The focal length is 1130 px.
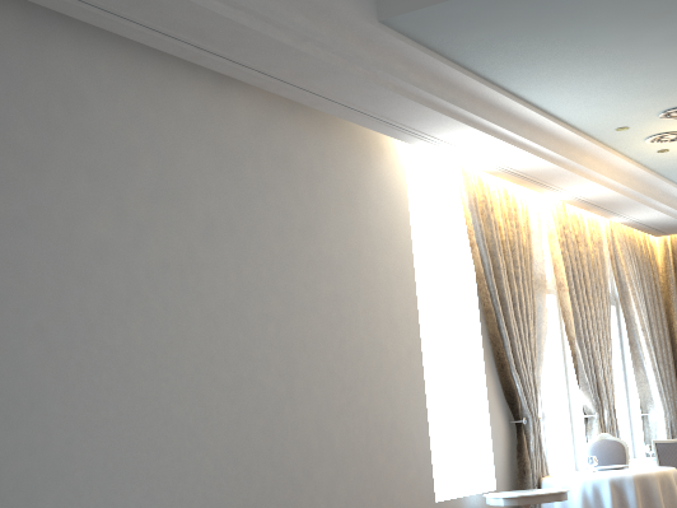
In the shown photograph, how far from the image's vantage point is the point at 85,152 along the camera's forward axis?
23.2 ft

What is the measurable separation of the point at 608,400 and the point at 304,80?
24.6ft

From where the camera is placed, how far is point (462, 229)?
1198 centimetres

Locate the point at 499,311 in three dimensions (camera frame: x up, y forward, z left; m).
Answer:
(-0.60, 11.83, -1.69)

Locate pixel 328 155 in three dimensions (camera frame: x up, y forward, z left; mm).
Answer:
(833, 9636, 82)

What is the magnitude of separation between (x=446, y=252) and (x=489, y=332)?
0.97 meters

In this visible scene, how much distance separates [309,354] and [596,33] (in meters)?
3.32

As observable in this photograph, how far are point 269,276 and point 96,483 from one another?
2.41 metres

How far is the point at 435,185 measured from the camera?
481 inches

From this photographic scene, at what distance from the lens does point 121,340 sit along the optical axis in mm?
7083

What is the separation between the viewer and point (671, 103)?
10.8m

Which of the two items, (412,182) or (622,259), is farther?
(622,259)

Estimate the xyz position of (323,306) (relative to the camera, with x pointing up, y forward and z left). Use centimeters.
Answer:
(-43, 920, 12)

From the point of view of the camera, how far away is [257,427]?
8172mm

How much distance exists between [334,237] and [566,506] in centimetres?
406

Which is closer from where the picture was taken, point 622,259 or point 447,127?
point 447,127

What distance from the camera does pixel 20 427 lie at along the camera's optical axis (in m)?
6.28

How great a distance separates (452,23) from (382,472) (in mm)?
3822

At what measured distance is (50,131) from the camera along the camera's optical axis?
684cm

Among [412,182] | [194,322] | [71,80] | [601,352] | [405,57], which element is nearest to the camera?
[71,80]

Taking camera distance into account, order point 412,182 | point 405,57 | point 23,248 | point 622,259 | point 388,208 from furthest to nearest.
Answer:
point 622,259
point 412,182
point 388,208
point 405,57
point 23,248

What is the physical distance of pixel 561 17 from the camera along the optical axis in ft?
27.1

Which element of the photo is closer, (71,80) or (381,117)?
(71,80)
